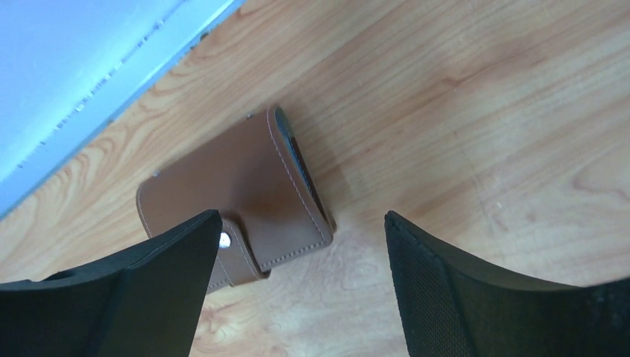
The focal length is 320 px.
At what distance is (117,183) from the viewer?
0.728ft

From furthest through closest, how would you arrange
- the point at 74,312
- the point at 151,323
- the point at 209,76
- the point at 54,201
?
the point at 54,201
the point at 209,76
the point at 151,323
the point at 74,312

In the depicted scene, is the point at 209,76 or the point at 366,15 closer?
the point at 366,15

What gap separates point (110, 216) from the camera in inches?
9.08

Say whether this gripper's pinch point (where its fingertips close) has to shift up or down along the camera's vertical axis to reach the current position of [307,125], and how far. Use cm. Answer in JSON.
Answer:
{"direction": "up", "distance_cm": 4.6}

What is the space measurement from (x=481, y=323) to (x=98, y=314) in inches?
3.16

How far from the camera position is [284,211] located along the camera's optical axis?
151 millimetres

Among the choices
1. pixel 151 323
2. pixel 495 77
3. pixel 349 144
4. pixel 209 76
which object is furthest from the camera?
pixel 209 76

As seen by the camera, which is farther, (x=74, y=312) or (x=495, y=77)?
(x=495, y=77)

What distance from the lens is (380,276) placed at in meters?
0.17

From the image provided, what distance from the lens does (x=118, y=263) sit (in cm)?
8.5

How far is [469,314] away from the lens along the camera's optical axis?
0.226ft

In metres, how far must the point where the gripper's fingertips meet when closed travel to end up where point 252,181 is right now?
0.03

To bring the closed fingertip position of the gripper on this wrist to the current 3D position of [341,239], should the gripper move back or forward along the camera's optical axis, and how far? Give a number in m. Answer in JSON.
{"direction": "forward", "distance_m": 0.023}

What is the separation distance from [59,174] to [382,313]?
0.25 metres

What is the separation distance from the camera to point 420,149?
0.15m

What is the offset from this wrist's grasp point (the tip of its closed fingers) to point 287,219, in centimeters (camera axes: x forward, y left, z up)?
(0.2, 0.6, -0.1)

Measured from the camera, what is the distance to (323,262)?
178 millimetres

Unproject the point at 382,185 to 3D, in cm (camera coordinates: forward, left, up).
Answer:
(15.9, -3.5, -0.4)

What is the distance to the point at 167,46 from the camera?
0.18 meters

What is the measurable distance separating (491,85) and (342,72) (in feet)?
0.22

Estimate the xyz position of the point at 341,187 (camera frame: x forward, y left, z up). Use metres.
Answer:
(0.167, -0.015, -0.005)

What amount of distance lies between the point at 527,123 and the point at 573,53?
3.0 cm

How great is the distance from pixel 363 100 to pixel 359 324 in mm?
122

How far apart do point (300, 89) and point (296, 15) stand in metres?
0.04

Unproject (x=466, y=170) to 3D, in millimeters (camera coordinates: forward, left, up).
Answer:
(145, -70, 3)
